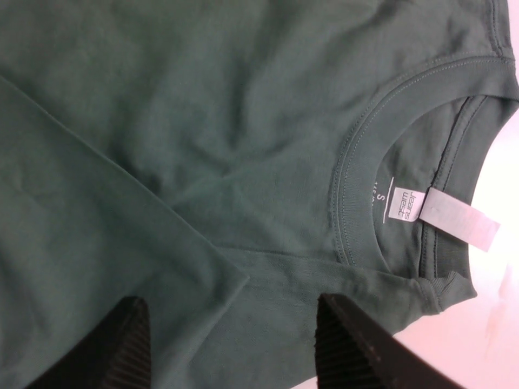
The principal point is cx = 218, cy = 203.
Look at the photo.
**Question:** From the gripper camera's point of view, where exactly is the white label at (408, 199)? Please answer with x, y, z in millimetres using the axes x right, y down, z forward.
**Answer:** (122, -3, 316)

